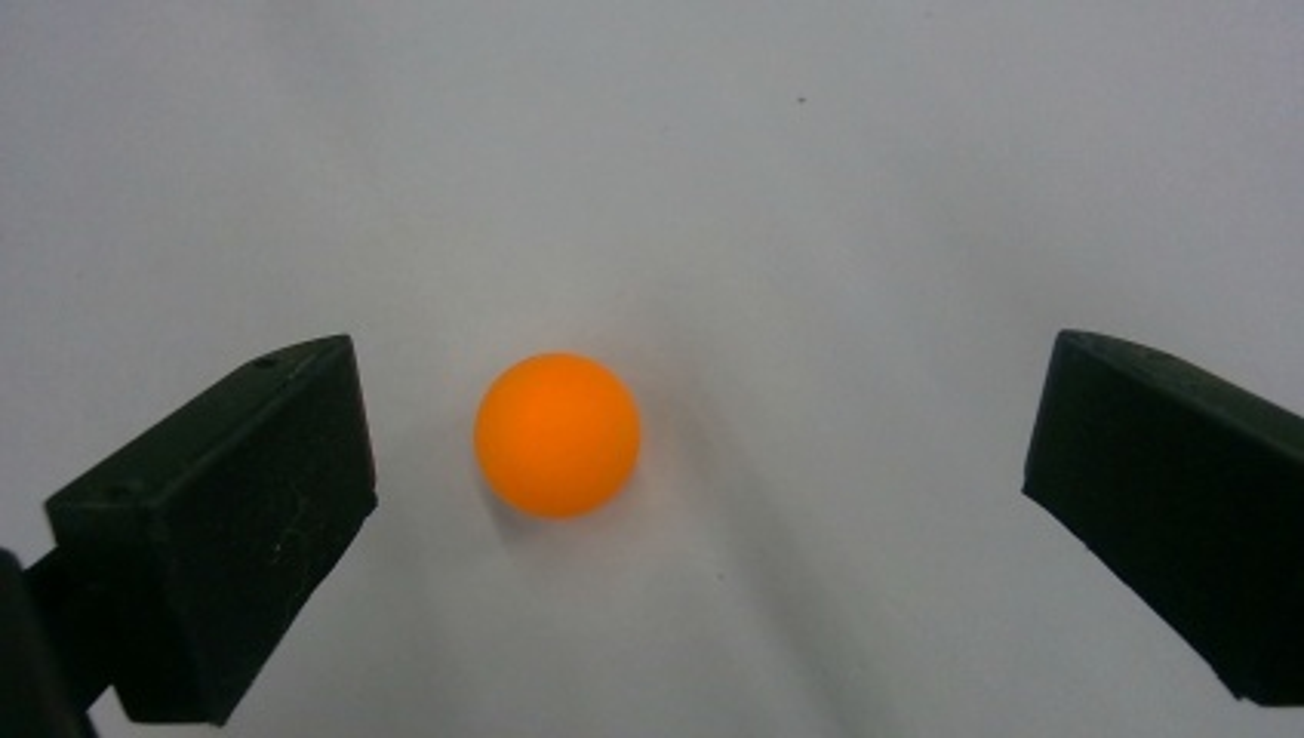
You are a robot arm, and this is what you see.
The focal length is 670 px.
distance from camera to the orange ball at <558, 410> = 15.0 centimeters.
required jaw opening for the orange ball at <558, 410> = 3.8 centimeters.
